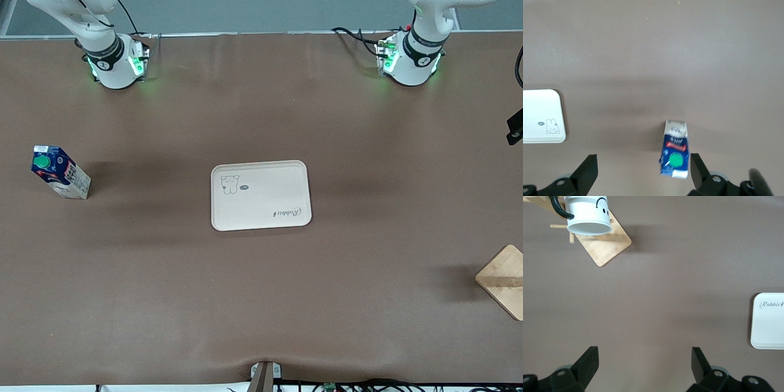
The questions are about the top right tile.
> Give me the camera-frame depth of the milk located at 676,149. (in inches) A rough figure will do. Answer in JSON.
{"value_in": 16}
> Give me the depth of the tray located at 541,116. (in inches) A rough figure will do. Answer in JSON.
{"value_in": 25}
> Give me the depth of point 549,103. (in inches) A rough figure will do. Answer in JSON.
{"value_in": 24}
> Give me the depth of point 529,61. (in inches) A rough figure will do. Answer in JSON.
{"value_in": 23}
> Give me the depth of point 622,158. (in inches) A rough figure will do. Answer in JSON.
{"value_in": 25}
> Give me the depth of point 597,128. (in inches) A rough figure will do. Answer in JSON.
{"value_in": 24}
